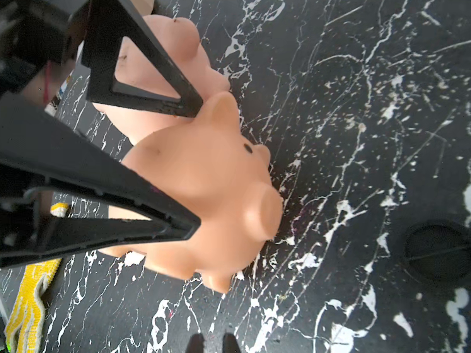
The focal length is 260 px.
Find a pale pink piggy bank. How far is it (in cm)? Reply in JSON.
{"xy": [197, 159], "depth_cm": 13.6}
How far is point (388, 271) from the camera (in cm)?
15.5
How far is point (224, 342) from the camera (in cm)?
8.9
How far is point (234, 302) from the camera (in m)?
0.208
